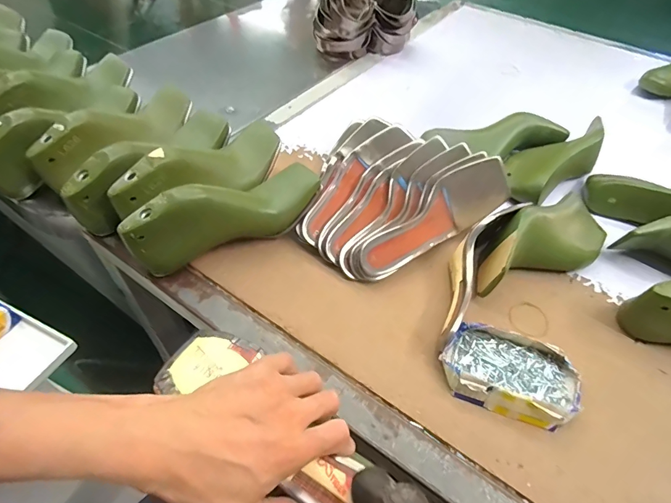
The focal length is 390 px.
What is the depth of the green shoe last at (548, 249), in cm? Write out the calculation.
Edge pixels: (476, 279), (606, 234)
True span ≈ 17.1 cm
Span in the image = √((606 − 476)² + (279 − 234)²) = 138 px
Depth = focal length × true span ÷ span in the image = 390 × 17.1 ÷ 138 = 48.3 cm
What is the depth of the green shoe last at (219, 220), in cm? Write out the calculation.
Edge pixels: (126, 247), (318, 178)
True span ≈ 24.1 cm
Span in the image = √((318 − 126)² + (247 − 178)²) = 204 px
Depth = focal length × true span ÷ span in the image = 390 × 24.1 ÷ 204 = 46.1 cm
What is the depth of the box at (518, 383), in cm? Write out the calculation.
Edge pixels: (439, 354), (580, 402)
True span ≈ 15.3 cm
Span in the image = √((580 − 439)² + (402 − 354)²) = 149 px
Depth = focal length × true span ÷ span in the image = 390 × 15.3 ÷ 149 = 40.0 cm
